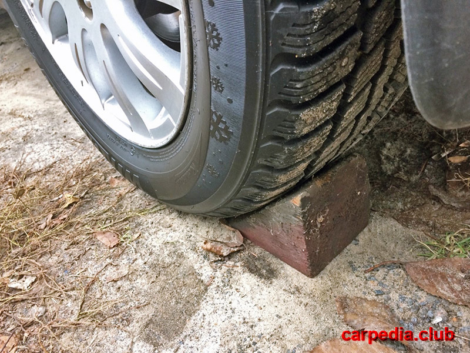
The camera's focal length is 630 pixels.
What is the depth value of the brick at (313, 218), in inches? 30.0 in
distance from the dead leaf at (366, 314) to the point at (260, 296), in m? 0.131 m
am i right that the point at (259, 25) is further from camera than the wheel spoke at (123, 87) no
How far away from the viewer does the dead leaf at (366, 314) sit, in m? 0.759 m
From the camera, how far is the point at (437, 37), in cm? 54.6 cm
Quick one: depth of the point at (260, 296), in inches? 31.2 in
